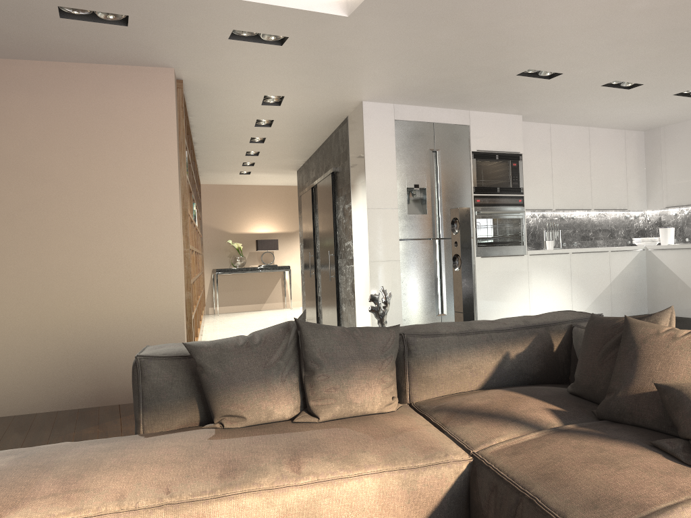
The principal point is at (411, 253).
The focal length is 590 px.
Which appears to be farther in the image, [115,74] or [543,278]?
[543,278]

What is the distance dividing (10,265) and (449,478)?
12.4 feet

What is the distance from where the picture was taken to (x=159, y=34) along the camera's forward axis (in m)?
3.82

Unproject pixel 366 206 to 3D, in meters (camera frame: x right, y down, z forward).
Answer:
(-0.42, -0.44, 5.69)

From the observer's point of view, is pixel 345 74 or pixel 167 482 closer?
pixel 167 482

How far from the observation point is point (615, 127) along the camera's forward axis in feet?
24.5

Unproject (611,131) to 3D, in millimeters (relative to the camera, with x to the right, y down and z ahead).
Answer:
(2544, -1535, 7512)

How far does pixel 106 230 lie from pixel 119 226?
9 centimetres

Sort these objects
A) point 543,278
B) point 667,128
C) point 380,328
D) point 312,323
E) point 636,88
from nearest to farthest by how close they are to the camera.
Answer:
1. point 312,323
2. point 380,328
3. point 636,88
4. point 543,278
5. point 667,128

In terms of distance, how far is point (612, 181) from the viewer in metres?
7.50

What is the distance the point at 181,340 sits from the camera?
4494mm

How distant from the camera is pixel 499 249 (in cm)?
639

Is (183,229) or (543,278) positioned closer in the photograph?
(183,229)

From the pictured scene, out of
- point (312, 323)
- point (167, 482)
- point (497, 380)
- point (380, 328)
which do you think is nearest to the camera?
point (167, 482)

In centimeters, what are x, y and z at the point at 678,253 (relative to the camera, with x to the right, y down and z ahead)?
(314, 1, 697)

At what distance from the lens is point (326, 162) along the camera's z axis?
7.55m

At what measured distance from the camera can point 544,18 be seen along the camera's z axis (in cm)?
381

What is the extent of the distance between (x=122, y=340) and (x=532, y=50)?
3715mm

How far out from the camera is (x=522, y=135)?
21.5 feet

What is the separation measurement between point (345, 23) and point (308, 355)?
7.88ft

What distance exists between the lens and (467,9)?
3.62m

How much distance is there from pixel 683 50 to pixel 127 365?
4821 millimetres

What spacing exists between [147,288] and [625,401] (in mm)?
3644
